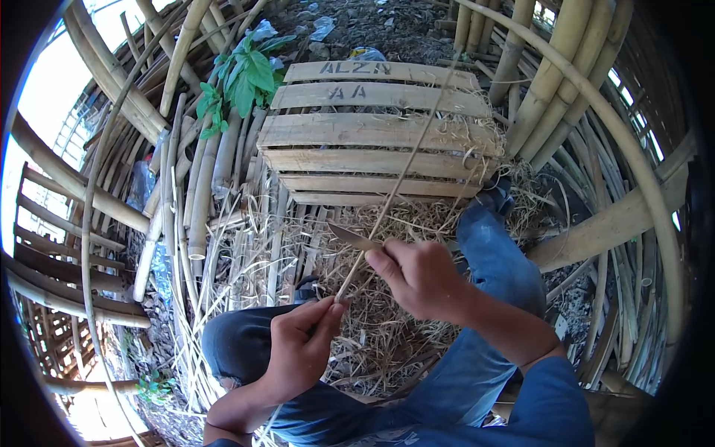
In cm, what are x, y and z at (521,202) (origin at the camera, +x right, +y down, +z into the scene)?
(65.0, -4.7, 70.9)

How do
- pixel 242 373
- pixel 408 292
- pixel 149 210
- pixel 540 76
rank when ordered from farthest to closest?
pixel 149 210, pixel 540 76, pixel 242 373, pixel 408 292

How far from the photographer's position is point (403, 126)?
19.17 inches

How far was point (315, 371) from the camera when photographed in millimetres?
189

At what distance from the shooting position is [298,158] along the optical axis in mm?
535

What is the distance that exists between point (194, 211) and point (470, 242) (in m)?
0.94

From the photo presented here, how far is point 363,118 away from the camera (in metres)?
0.50

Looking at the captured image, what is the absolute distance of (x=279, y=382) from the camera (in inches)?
6.98

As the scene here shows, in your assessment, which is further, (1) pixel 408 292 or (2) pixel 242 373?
(2) pixel 242 373

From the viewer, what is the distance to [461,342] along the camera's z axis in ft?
1.11

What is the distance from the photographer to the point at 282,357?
0.19m

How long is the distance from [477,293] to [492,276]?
0.13m

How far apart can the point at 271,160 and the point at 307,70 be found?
0.30m

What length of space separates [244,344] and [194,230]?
0.62 meters

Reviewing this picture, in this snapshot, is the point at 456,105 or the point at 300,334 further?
the point at 456,105

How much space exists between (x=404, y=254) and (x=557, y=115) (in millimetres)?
816

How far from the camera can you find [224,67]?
83.8 cm

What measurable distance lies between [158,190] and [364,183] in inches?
38.35

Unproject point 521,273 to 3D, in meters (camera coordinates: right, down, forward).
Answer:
(0.281, 0.098, 0.295)

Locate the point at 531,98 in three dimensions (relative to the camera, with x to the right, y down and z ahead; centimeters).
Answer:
(57.8, -37.5, 50.1)

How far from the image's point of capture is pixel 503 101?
1010mm

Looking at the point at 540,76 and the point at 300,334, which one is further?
the point at 540,76

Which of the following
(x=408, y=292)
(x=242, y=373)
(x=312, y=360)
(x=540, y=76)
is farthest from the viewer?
(x=540, y=76)
